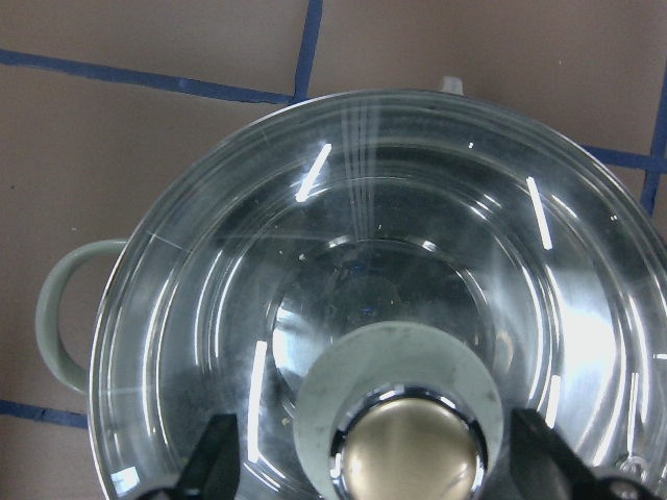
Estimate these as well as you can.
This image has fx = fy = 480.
From the viewpoint of this photo, the spot at (11, 198) is 328 mm away.
The camera depth at the spot at (318, 378) is 160 mm.
Of the spot at (114, 83) and the spot at (384, 141), the more remote from the camera is the spot at (114, 83).
